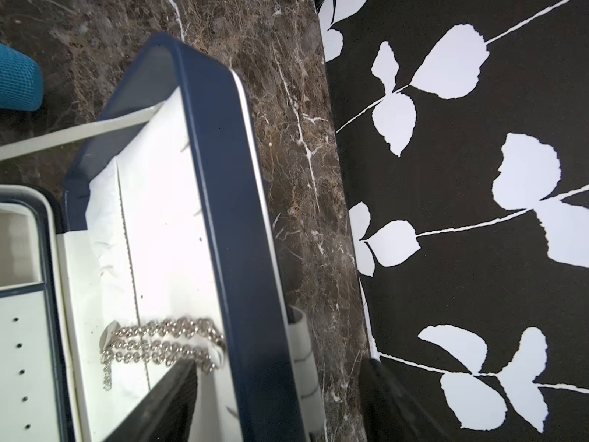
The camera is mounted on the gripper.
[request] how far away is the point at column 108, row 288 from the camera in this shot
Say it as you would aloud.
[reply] sixteen centimetres
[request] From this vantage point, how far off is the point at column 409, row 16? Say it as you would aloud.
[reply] forty-four centimetres
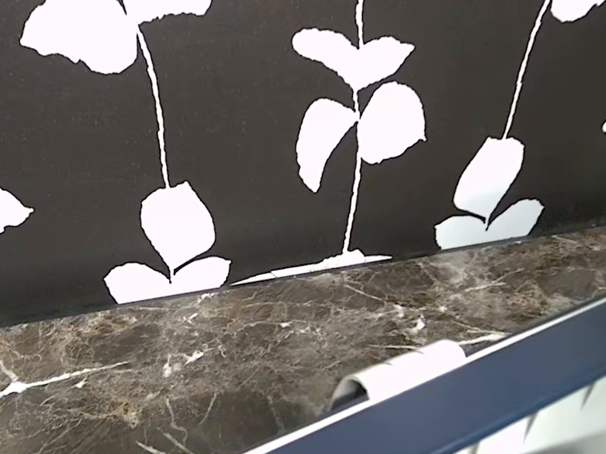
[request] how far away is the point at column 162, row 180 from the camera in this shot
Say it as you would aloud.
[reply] fifty-one centimetres
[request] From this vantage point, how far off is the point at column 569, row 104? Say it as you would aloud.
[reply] sixty-three centimetres
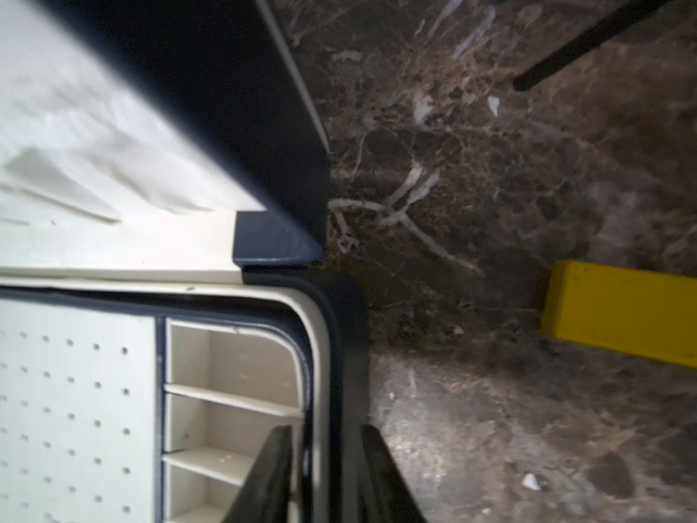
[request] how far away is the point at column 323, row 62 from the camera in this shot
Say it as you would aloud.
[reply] sixteen centimetres
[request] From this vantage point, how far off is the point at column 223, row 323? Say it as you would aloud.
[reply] nine centimetres
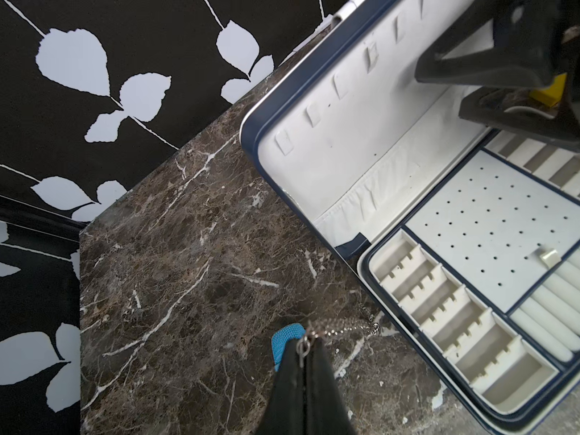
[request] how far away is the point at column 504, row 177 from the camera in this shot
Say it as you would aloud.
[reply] twenty-one centimetres
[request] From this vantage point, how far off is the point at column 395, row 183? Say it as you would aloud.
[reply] twenty-five centimetres
